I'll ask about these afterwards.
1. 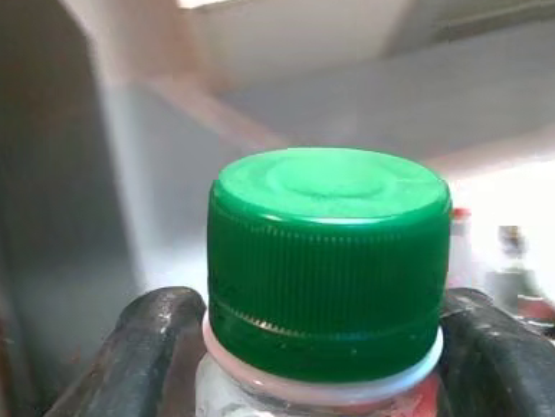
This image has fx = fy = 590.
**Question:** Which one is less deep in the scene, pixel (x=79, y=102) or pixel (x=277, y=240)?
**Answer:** pixel (x=277, y=240)

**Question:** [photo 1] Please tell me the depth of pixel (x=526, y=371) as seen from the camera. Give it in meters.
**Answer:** 0.065

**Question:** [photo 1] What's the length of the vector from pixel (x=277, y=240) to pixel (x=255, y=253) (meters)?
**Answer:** 0.004

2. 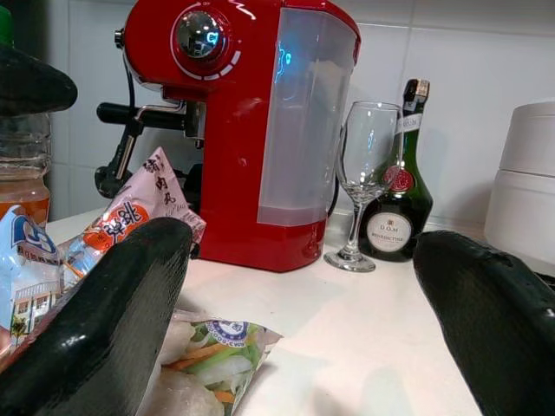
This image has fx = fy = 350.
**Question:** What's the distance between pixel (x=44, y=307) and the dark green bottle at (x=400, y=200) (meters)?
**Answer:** 0.405

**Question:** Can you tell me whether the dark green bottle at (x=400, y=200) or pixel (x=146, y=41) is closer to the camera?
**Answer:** pixel (x=146, y=41)

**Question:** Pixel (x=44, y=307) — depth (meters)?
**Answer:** 0.130

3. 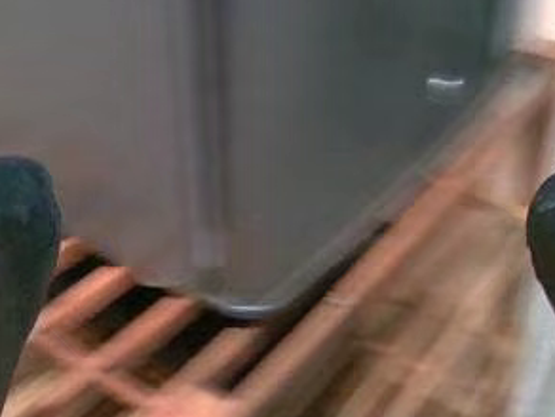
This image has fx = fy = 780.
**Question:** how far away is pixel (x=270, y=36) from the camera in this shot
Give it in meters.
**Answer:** 0.319

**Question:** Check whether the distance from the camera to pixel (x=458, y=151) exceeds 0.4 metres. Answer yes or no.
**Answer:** yes

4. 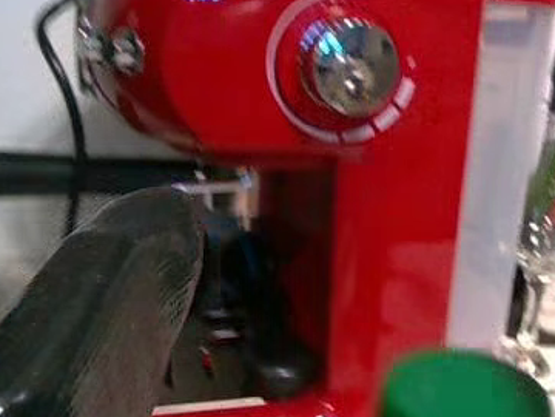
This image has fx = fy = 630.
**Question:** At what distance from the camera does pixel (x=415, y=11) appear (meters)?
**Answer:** 0.287

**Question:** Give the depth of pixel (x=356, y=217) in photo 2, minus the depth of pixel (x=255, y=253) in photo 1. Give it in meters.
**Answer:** 0.371

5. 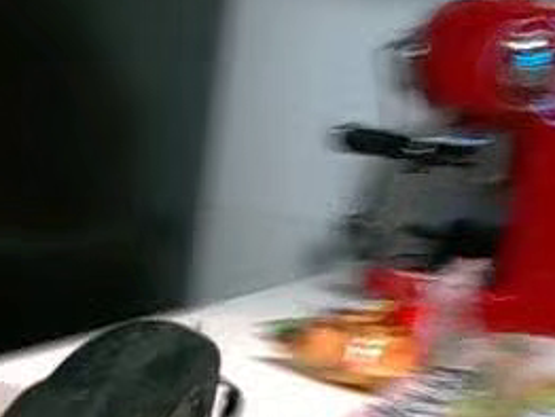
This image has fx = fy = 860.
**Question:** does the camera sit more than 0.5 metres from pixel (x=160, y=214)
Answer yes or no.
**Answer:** yes

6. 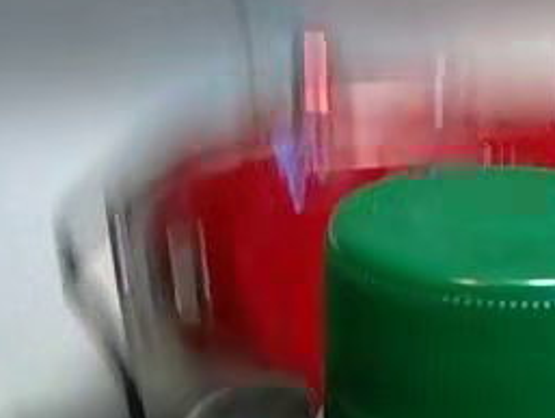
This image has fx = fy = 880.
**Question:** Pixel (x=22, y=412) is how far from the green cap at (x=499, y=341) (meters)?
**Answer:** 0.470

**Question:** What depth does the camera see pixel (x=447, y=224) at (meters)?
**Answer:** 0.070

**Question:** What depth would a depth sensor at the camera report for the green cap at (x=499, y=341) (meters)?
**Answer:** 0.059

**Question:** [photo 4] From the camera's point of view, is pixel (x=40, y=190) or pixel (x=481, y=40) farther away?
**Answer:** pixel (x=40, y=190)

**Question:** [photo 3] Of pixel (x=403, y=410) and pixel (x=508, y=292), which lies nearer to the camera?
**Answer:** pixel (x=403, y=410)

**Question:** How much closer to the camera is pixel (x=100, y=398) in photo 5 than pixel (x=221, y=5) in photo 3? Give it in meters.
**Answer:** 0.215

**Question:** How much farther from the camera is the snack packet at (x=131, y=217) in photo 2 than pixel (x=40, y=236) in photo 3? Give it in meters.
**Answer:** 0.084

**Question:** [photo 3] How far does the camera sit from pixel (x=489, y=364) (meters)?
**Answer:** 0.888

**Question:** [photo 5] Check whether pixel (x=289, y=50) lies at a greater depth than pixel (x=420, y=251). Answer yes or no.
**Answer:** yes

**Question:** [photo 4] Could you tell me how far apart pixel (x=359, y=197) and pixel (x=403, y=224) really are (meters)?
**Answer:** 0.028

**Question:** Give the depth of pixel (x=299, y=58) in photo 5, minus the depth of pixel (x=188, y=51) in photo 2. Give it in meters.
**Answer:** 0.606

